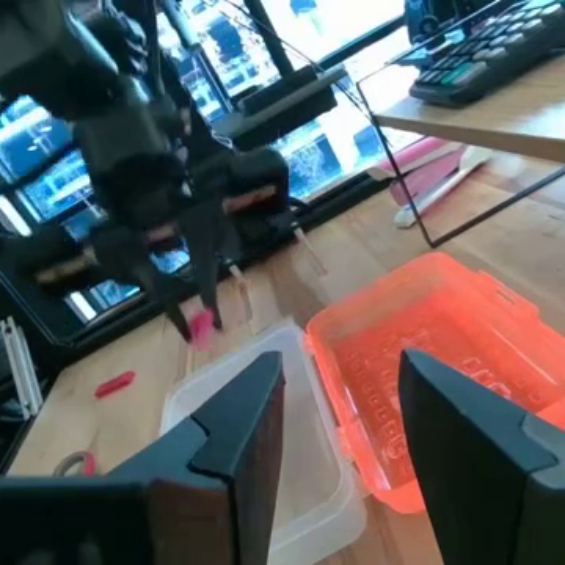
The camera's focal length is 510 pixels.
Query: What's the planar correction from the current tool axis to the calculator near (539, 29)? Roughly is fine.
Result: 14 cm to the right and 10 cm up.
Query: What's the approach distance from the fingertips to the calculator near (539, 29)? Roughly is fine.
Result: 27 cm.
